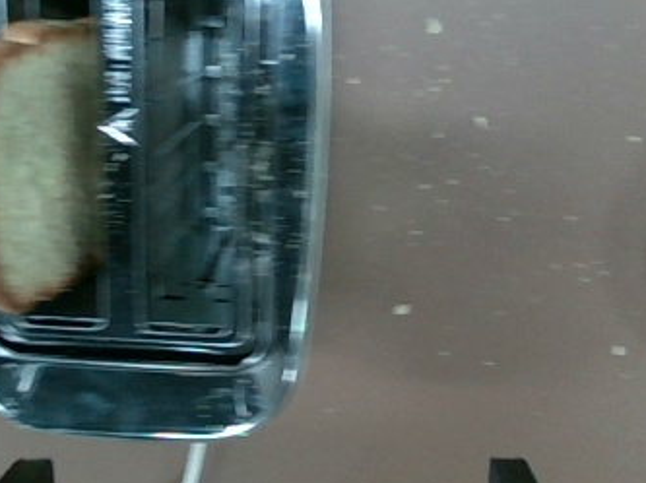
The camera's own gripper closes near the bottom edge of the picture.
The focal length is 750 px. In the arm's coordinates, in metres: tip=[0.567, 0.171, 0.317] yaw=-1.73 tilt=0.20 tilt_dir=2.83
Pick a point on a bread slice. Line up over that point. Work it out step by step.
Bread slice: at (18, 150)
Spot straight below the gripper: (305, 246)
Gap right in the picture ~ -0.099 m
Gap up in the picture ~ 0.048 m
Picture right, in the arm's axes = (cos(yaw), sin(yaw)) = (cos(-1.73), sin(-1.73)) = (-0.159, -0.987)
Picture up, in the arm's axes = (-sin(yaw), cos(yaw)) = (0.987, -0.159)
Move = gap right * picture right + gap up * picture up = -0.099 * (-0.159, -0.987) + 0.048 * (0.987, -0.159) = (0.063, 0.090) m
Target = tip + move = (0.567, 0.171) + (0.063, 0.090) = (0.630, 0.261) m
Length of the move = sqrt(0.063**2 + 0.090**2) = 0.110 m
Lined up before moving (within 0.02 m)? 0.110 >= 0.02, so no
